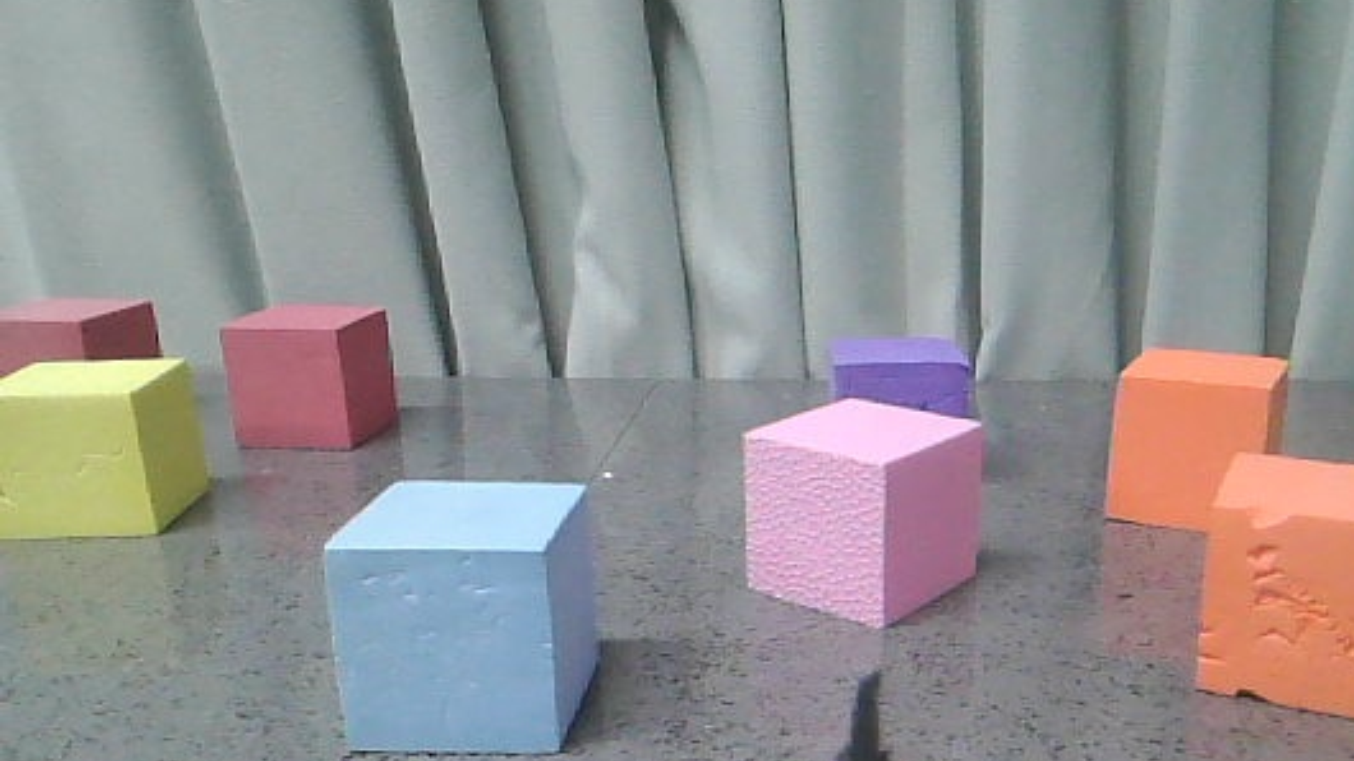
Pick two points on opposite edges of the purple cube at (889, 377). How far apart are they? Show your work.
Physical size ≈ 6.0 cm
Edge pixels: (831, 377), (969, 377)
Apparent size = 969 - 831 = 138 px
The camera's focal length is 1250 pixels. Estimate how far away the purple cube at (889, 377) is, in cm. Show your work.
Depth = focal length × physical size / apparent size = 1250 × 6.0 / 138 = 54.3 cm
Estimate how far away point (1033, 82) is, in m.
0.695
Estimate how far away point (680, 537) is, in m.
0.508
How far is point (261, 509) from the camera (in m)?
0.543
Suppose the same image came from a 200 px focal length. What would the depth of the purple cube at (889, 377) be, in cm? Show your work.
Depth = focal length × physical size / apparent size = 200 × 6.0 / 138 = 8.7 cm
